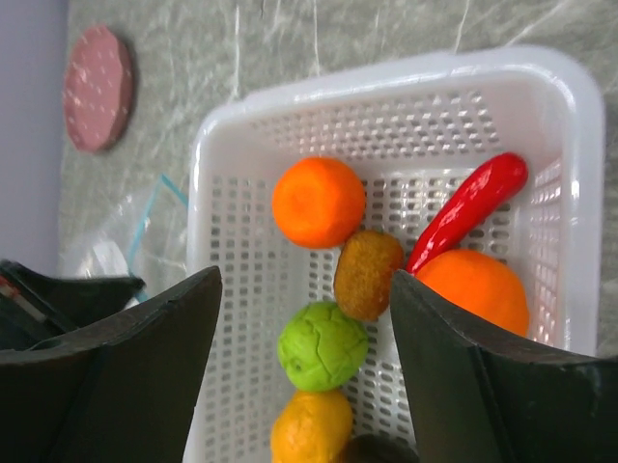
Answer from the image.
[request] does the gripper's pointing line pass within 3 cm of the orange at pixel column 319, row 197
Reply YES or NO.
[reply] NO
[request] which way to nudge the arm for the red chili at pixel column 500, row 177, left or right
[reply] Right
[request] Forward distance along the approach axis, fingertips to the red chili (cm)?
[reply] 9.3 cm
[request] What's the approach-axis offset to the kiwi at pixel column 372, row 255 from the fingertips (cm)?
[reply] 7.8 cm
